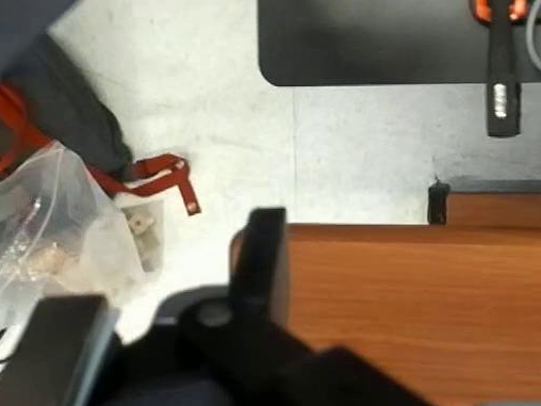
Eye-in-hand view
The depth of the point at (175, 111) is 1.35 m.
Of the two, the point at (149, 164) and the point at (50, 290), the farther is the point at (149, 164).
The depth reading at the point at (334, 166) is 1.27 m.
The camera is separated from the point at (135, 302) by 1.37 m.
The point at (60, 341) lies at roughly 0.11 m from the camera.
